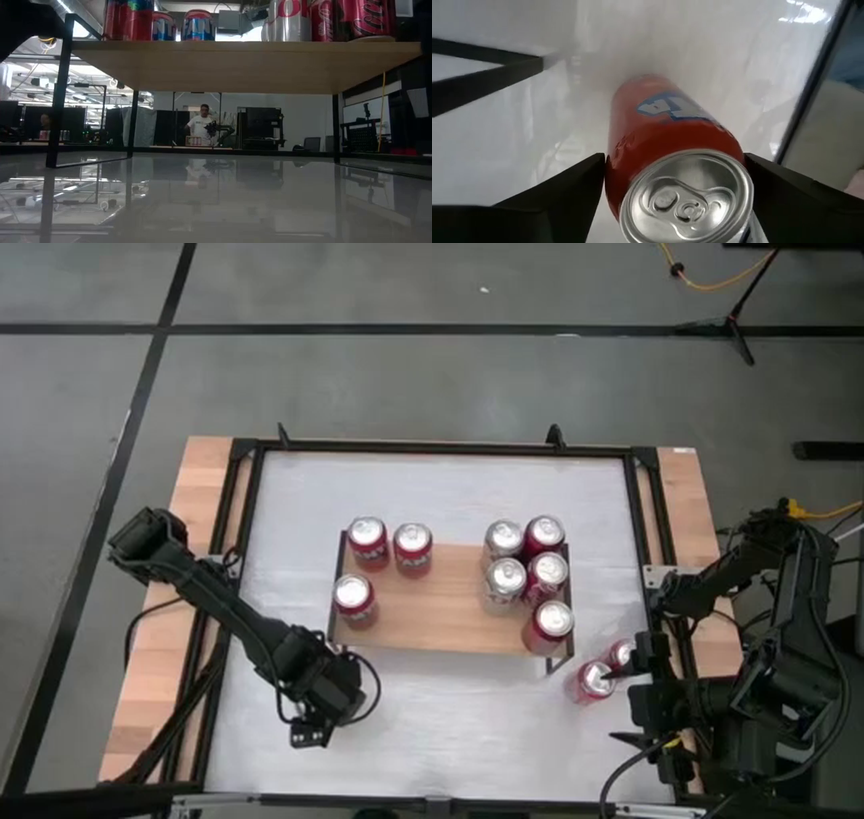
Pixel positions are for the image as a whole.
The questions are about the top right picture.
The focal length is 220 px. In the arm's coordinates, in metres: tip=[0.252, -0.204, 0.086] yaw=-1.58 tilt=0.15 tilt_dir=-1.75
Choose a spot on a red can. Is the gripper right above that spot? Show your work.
Red can: pixel (668, 135)
Going straight down, the gripper lands at: (670, 161)
Gap right in the picture ~ -0.007 m
Gap up in the picture ~ 0.024 m
Picture right, in the arm's axes = (cos(yaw), sin(yaw)) = (cos(-1.58), sin(-1.58)) = (-0.009, -1.000)
Picture up, in the arm's axes = (-sin(yaw), cos(yaw)) = (1.000, -0.009)
Move = gap right * picture right + gap up * picture up = -0.007 * (-0.009, -1.000) + 0.024 * (1.000, -0.009) = (0.024, 0.007) m
Goal = tip + move = (0.252, -0.204) + (0.024, 0.007) = (0.276, -0.197) m
Distance to move = sqrt(0.024**2 + 0.007**2) = 0.025 m
Lined up (within 0.02 m)? 0.025 >= 0.02, so no
